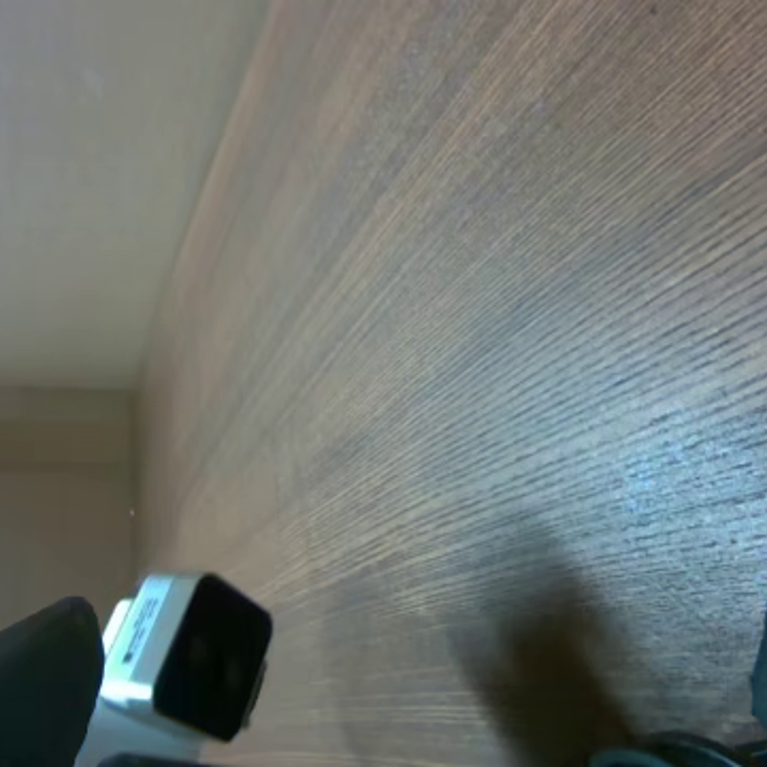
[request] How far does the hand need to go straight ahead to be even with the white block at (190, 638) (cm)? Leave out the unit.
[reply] 8.5
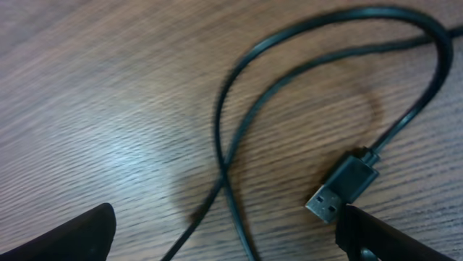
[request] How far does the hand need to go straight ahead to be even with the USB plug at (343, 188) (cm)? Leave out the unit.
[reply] 0.6
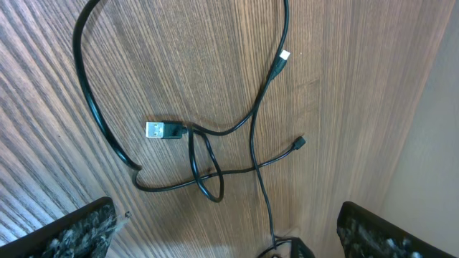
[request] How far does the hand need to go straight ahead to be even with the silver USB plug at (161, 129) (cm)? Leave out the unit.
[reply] 9.7
